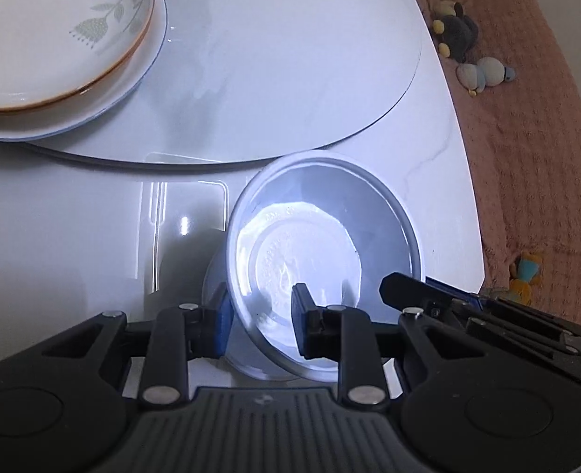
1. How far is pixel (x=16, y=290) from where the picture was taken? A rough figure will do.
The depth is 20 cm.
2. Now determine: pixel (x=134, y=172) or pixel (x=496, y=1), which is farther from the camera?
My answer is pixel (x=496, y=1).
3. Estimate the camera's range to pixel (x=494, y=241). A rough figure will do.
About 111 cm.
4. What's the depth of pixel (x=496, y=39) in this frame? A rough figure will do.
Its depth is about 122 cm.
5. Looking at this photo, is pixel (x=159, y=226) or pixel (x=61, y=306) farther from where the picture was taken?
Farther: pixel (x=159, y=226)
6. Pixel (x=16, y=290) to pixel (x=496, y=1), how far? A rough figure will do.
I'd say 197 cm.
